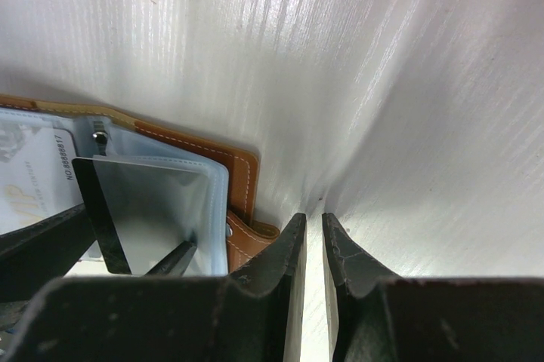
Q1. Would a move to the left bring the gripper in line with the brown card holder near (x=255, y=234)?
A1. yep

